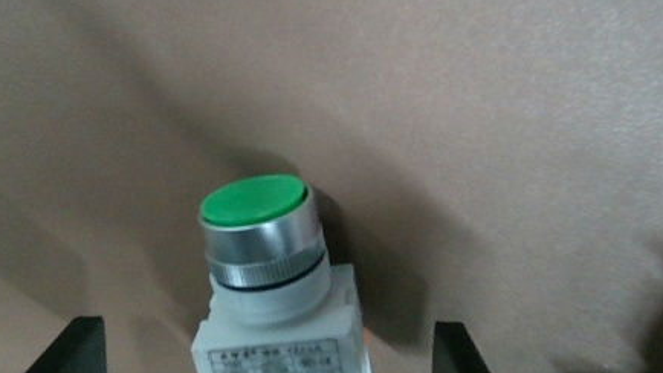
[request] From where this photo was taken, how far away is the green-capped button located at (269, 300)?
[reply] roughly 5 inches
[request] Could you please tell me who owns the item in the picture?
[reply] I'm sorry, but I can't tell who owns it from the photo.
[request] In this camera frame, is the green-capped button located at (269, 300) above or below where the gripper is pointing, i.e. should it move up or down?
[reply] up
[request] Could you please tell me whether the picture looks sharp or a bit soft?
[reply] The picture looks a bit soft and slightly blurry.
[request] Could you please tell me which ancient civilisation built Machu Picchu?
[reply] Machu Picchu was built by the Inca civilisation in the 15th century.
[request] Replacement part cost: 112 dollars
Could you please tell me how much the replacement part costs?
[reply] The replacement part costs 112 dollars.
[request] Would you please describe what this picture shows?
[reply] The picture shows a push button with a green top, a silver metal ring and a pale base with a printed label, set against a plain brownish surface, with dark shapes at the lower edges.
